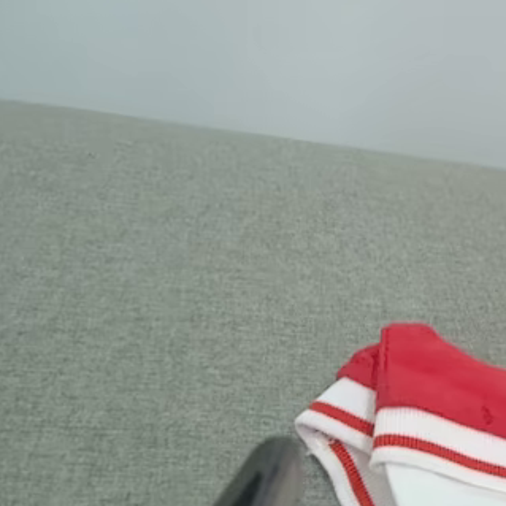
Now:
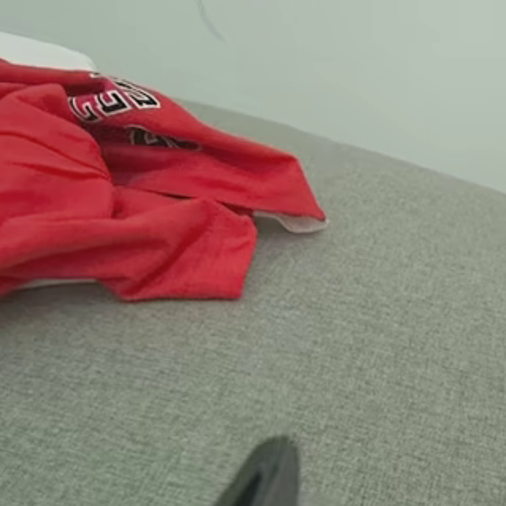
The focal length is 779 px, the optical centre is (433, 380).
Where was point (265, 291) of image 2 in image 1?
out of view
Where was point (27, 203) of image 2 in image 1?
out of view
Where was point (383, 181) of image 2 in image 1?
[13, 148]
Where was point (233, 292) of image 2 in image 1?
out of view
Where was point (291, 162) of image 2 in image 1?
out of view
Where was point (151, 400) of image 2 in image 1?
out of view
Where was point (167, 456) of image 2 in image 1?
out of view
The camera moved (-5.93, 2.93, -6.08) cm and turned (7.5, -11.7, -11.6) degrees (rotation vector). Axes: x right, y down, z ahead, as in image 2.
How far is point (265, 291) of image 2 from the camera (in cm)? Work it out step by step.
Same point in image 1: out of view, so can't triangulate
Estimated depth ≈ 28.8 cm
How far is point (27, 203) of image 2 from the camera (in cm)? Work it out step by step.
Same point in image 1: out of view, so can't triangulate
Estimated depth ≈ 25.2 cm
